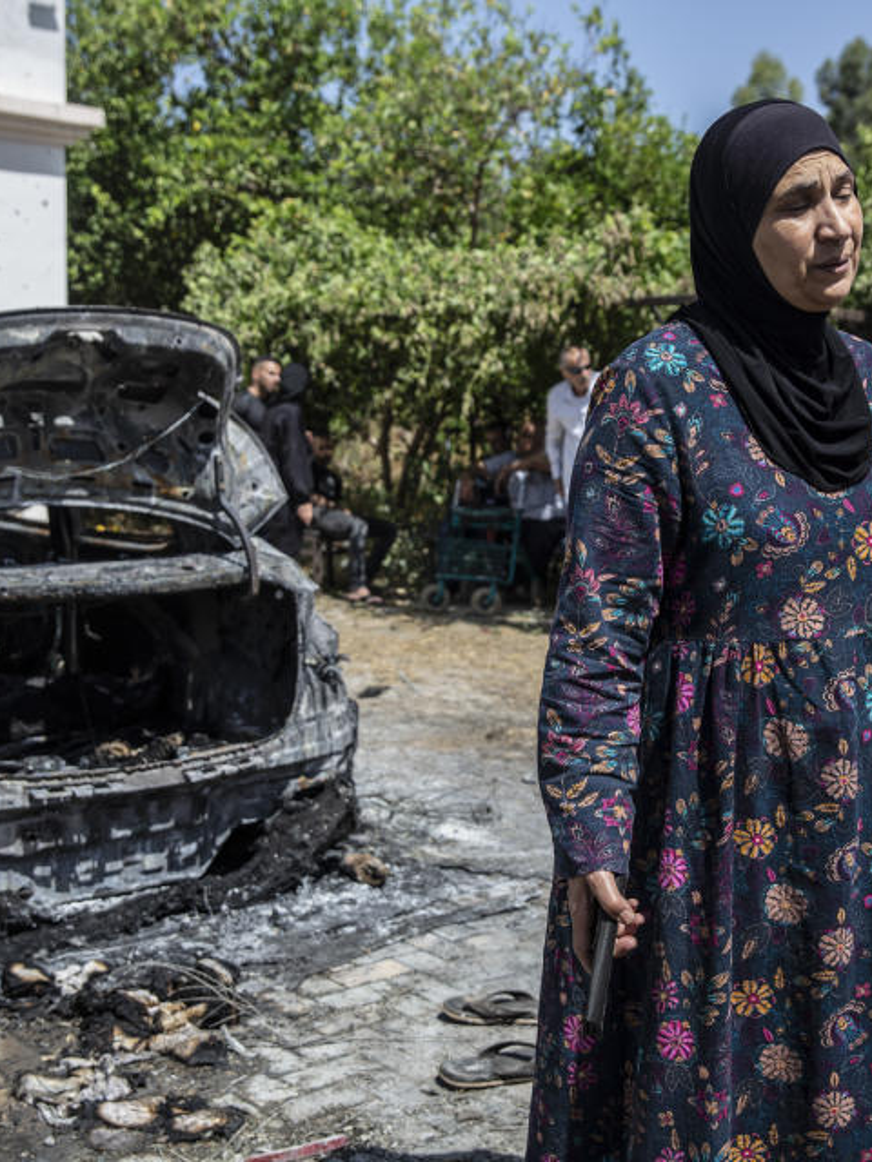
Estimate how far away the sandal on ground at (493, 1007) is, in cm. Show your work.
Endpoints: (438, 1011), (537, 1007)
Physical size ≈ 29.2 cm
Size in the image = √((537 − 438)² + (1011 − 1007)²) = 99 px
Focal length ≈ 1480 px
Distance from the camera = focal length × physical size ÷ size in the image = 1480 × 29.2 ÷ 99 = 436.5 cm
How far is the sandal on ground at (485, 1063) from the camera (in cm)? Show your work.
Endpoints: (437, 1073), (535, 1059)
Physical size ≈ 26.7 cm
Size in the image = √((535 − 437)² + (1073 − 1059)²) = 99 px
Distance from the camera = focal length × physical size ÷ size in the image = 1480 × 26.7 ÷ 99 = 399.2 cm
